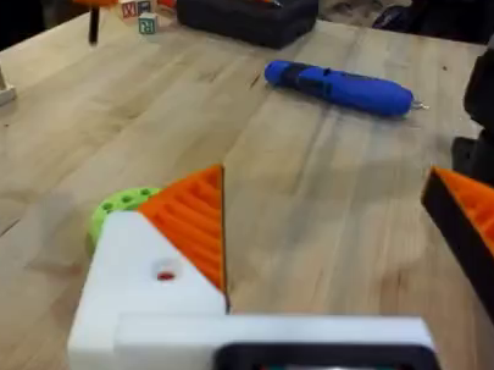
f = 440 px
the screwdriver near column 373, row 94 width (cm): 4.2
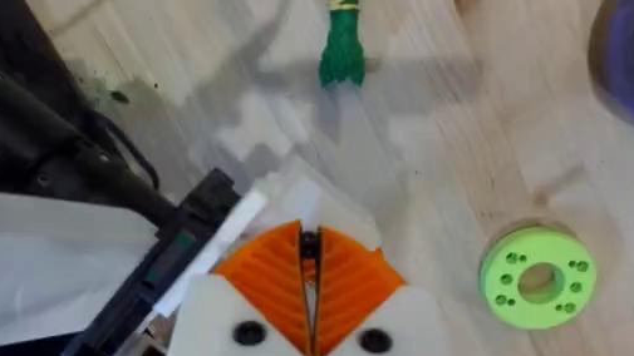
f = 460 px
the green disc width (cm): 9.1
